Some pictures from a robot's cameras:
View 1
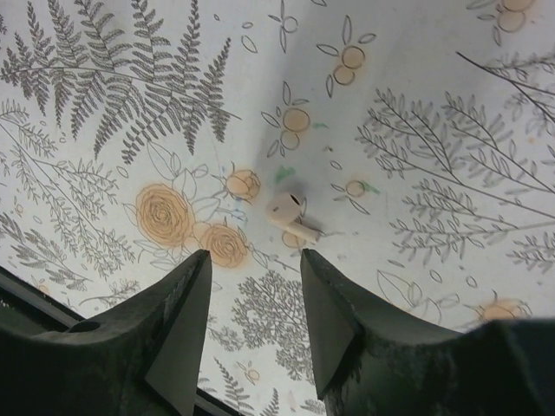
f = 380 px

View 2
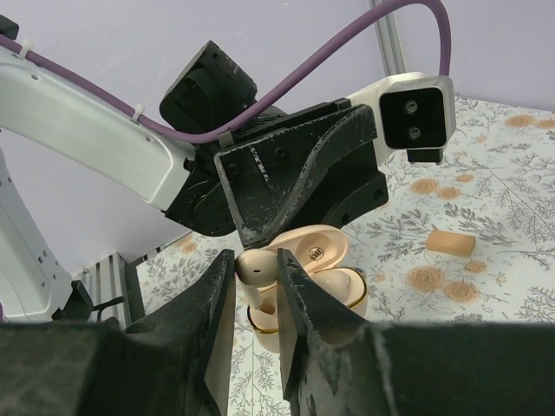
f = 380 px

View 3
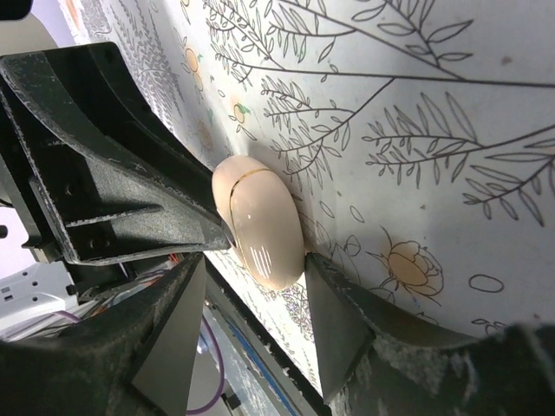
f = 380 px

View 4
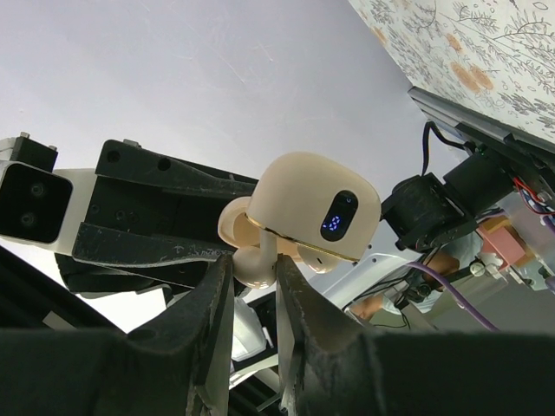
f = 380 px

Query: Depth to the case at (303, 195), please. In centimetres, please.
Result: 12.7 cm
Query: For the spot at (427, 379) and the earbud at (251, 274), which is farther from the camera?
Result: the earbud at (251, 274)
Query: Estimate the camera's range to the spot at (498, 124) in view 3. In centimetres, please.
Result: 6.5 cm
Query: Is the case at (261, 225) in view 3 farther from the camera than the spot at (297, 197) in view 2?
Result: no
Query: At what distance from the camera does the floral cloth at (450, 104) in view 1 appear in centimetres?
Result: 15.9 cm
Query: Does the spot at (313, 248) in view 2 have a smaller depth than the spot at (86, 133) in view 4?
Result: yes
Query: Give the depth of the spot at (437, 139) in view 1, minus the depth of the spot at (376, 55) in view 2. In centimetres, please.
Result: -67.5 cm
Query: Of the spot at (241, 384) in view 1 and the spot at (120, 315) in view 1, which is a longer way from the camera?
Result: the spot at (241, 384) in view 1
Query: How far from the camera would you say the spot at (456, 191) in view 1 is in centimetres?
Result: 16.9 cm
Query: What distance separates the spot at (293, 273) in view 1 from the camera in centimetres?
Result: 20.6 cm
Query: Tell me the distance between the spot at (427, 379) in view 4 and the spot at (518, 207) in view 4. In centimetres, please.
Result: 71.1 cm
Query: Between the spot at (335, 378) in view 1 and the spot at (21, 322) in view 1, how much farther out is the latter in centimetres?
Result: 21.1 cm
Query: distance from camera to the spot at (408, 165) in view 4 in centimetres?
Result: 79.7 cm
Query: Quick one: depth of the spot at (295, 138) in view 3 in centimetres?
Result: 12.3 cm
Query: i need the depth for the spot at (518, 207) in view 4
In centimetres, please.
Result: 63.1 cm
